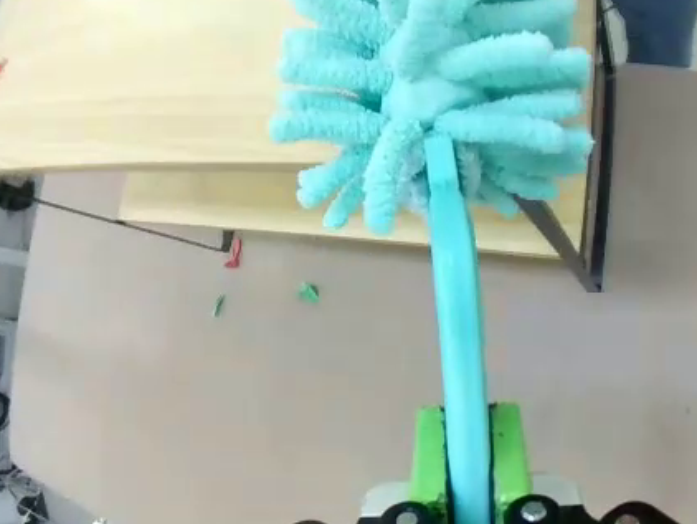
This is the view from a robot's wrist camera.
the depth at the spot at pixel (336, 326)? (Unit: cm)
58.2

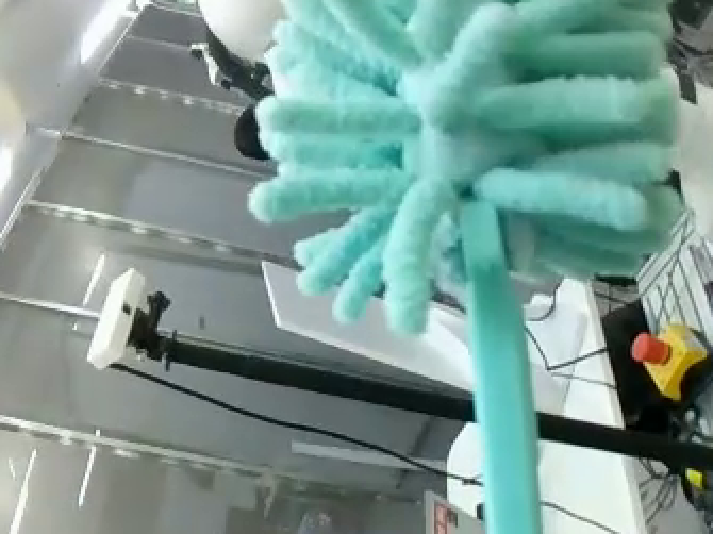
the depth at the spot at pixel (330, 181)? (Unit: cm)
13.9

